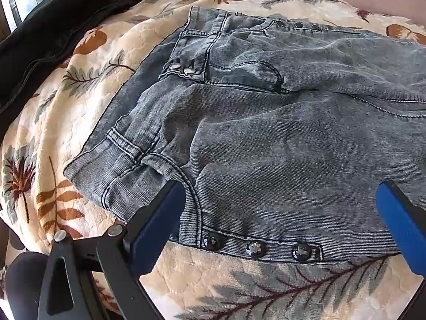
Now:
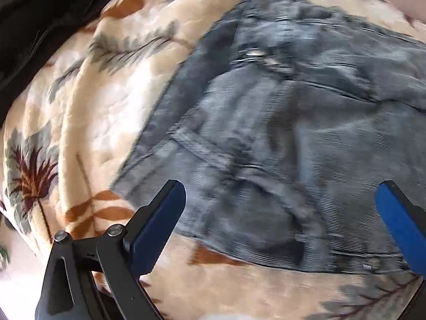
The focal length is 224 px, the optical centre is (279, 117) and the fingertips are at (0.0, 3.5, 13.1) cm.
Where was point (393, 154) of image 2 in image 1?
[301, 140]
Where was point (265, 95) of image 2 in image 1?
[174, 99]
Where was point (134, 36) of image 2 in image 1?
[96, 67]
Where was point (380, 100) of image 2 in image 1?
[294, 91]
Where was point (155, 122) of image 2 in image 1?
[99, 128]
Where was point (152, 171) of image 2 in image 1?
[90, 161]
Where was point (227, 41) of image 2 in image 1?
[162, 61]
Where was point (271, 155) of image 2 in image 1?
[166, 144]
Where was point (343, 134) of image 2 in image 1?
[238, 124]
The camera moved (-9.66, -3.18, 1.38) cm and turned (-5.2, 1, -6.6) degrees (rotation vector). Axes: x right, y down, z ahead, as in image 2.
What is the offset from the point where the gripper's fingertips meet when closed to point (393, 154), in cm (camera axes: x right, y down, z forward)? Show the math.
Match in image 1: (301, 140)
Lens distortion: too large to triangulate
Depth ≈ 19.5 cm
Right of the camera ≈ 11.0 cm
Down from the camera ≈ 3.6 cm
From the fingertips = (right, down, depth) - fingertips = (11.0, 3.6, 19.5) - (0.0, 3.5, 13.1) = (11.0, 0.1, 6.4) cm
Would the fingertips close on that exact spot? no
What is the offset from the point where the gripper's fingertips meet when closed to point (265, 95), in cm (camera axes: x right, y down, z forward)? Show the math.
Match in image 1: (174, 99)
Lens distortion: too large to triangulate
Depth ≈ 19.1 cm
Right of the camera = (x - centre x) × depth / focal length = (265 - 279) × 19.1 / 224 = -1.2 cm
Down from the camera = (y - centre y) × depth / focal length = (95 - 117) × 19.1 / 224 = -1.9 cm
From the fingertips = (right, down, depth) - fingertips = (-1.2, -1.9, 19.1) - (0.0, 3.5, 13.1) = (-1.2, -5.4, 6.0) cm
Would the fingertips close on that exact spot? no
